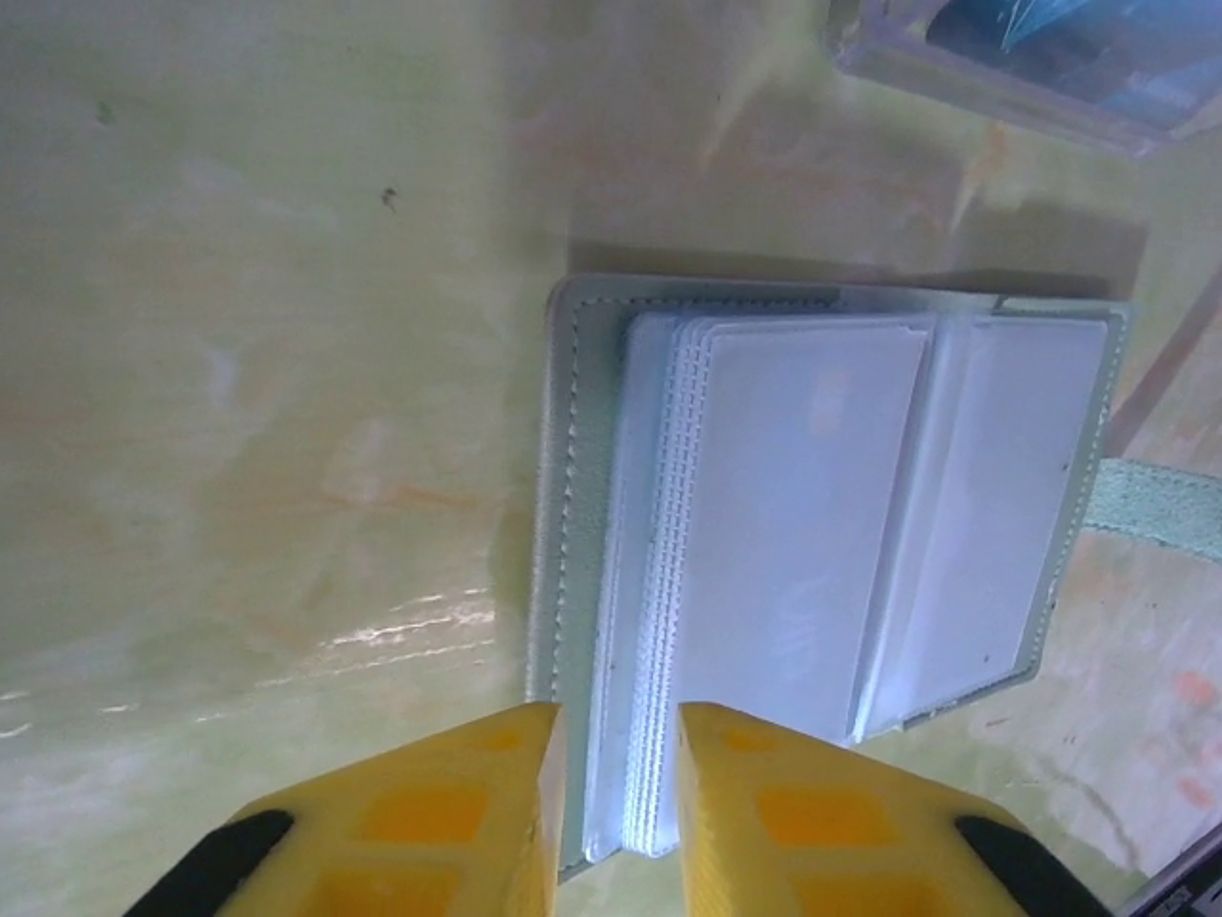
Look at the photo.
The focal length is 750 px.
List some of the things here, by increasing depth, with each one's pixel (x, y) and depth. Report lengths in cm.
1. clear plastic box: [829, 528]; 13.5 cm
2. black object: [1156, 62]; 13.6 cm
3. clear plastic box: [1129, 77]; 13.8 cm

